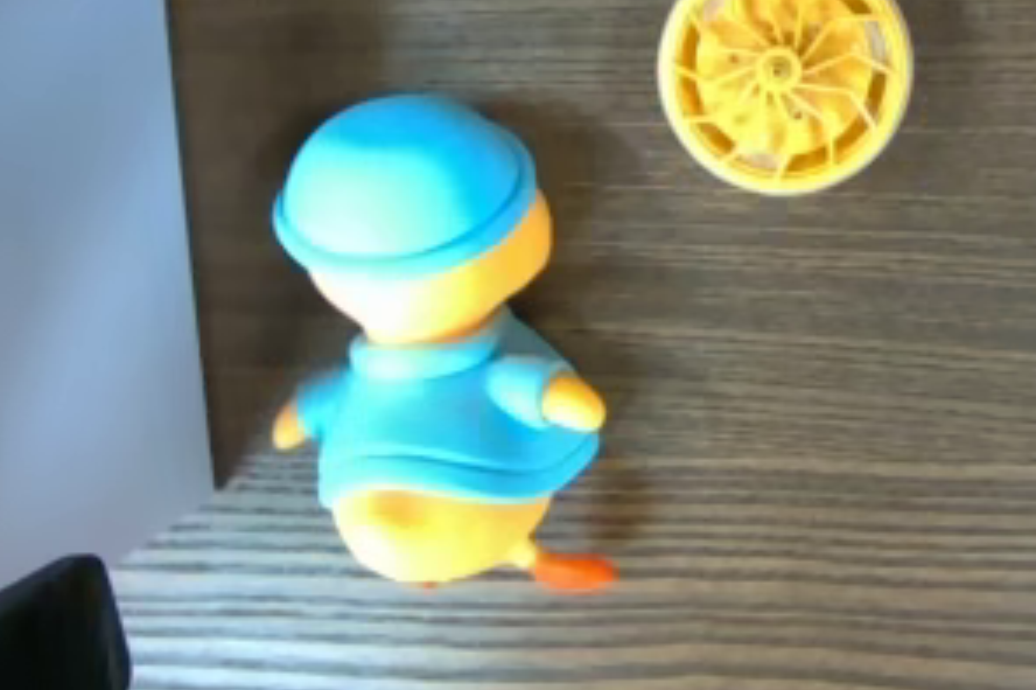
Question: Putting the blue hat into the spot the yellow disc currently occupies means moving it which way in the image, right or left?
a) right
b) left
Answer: a

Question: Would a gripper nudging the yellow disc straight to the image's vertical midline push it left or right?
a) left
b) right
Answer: a

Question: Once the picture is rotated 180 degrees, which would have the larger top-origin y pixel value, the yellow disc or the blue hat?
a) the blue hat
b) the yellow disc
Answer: b

